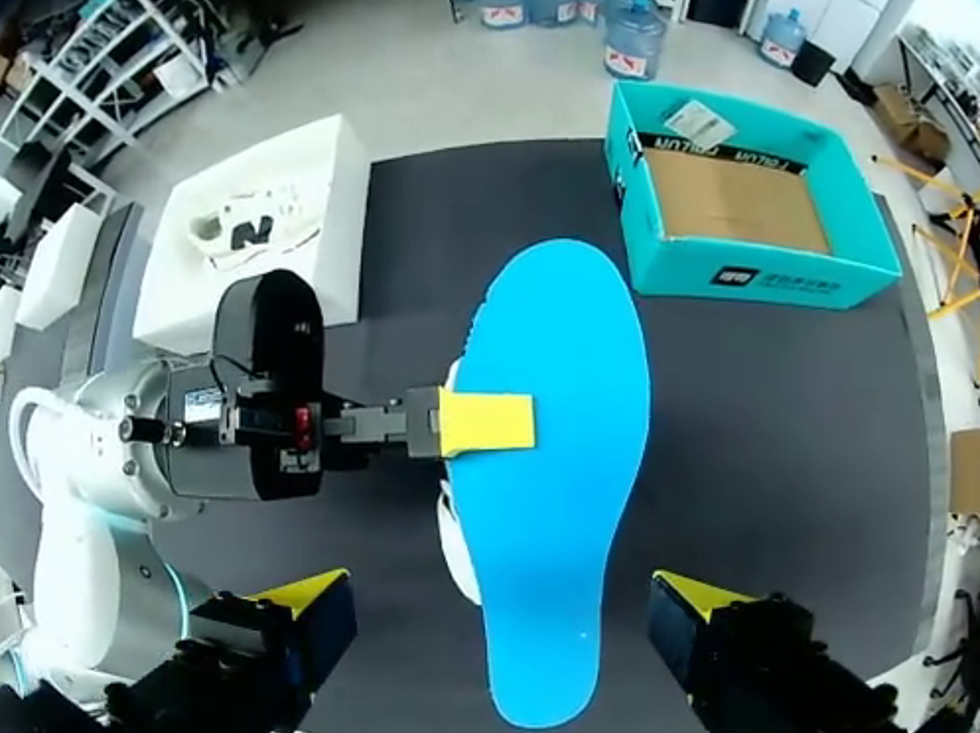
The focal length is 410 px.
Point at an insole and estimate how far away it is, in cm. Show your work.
Location: (555, 335)
Edge pixels: (451, 477), (630, 490)
Size in the image = sqrt((630 - 451)^2 + (490 - 477)^2) = 179 px
Physical size: about 7.8 cm
Distance from the camera = focal length * physical size / size in the image = 410 * 7.8 / 179 = 17.9 cm
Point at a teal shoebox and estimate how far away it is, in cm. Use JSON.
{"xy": [746, 203], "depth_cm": 52.5}
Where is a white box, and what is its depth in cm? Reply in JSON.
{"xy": [322, 154], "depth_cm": 49.9}
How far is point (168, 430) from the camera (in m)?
0.14
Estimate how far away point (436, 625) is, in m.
0.51
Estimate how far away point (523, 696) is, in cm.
18.9
